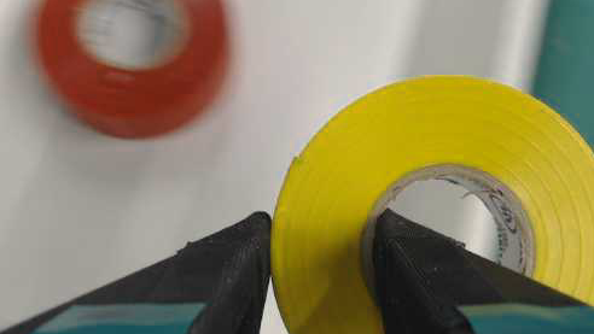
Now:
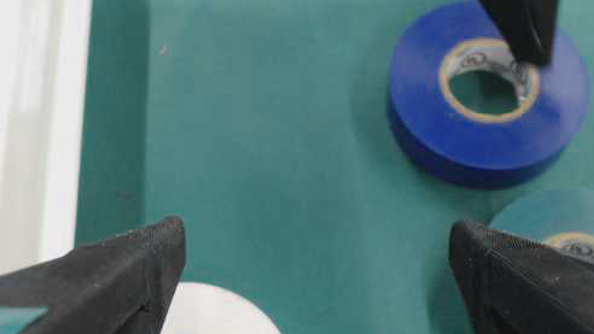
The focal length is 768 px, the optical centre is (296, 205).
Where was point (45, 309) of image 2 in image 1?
on the gripper
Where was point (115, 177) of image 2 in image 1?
hidden
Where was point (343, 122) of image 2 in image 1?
out of view
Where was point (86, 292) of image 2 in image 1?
on the gripper
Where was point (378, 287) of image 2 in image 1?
out of view
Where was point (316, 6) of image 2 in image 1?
out of view
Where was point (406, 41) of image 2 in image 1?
out of view
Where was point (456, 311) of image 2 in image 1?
out of view
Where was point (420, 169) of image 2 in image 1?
out of view
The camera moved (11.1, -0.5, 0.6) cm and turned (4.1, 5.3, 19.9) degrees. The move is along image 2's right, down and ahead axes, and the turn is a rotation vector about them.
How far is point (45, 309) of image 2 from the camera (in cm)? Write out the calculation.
In image 1: it moves with the camera, so can't triangulate
Estimated depth ≈ 10.6 cm
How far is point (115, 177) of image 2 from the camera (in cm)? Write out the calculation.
In image 1: hidden, so can't triangulate
Estimated depth ≈ 29.1 cm
